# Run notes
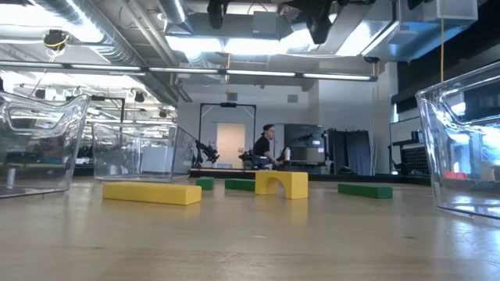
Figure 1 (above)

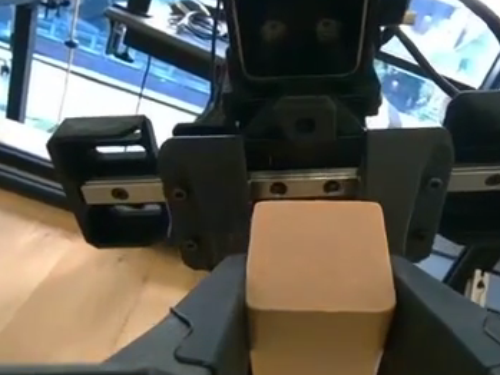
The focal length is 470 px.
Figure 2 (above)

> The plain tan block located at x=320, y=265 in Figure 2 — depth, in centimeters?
9.3 centimeters
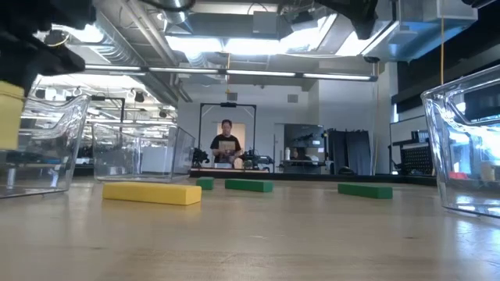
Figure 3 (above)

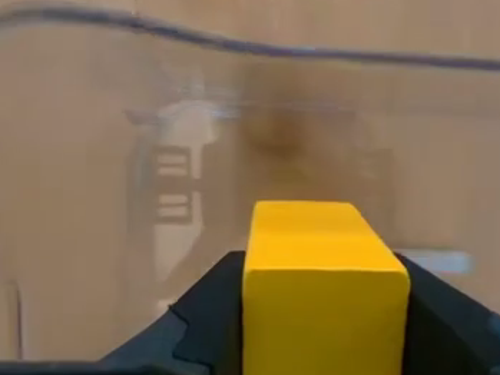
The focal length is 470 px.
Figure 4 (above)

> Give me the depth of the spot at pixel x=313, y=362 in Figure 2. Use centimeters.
9.8 centimeters
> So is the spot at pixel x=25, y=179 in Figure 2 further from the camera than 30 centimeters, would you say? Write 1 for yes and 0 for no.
1
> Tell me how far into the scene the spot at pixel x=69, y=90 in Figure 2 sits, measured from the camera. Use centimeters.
288.4 centimeters
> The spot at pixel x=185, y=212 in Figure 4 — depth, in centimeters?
20.2 centimeters
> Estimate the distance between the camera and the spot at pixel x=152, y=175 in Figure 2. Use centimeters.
18.9 centimeters
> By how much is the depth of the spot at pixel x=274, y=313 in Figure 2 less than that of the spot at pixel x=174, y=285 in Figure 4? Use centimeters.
11.7 centimeters
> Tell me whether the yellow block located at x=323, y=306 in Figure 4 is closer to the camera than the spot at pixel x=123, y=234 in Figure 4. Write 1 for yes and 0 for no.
1
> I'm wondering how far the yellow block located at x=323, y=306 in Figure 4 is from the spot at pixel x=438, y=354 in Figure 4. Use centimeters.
2.0 centimeters
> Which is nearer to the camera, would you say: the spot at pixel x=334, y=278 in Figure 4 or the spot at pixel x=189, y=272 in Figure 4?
The spot at pixel x=334, y=278 in Figure 4
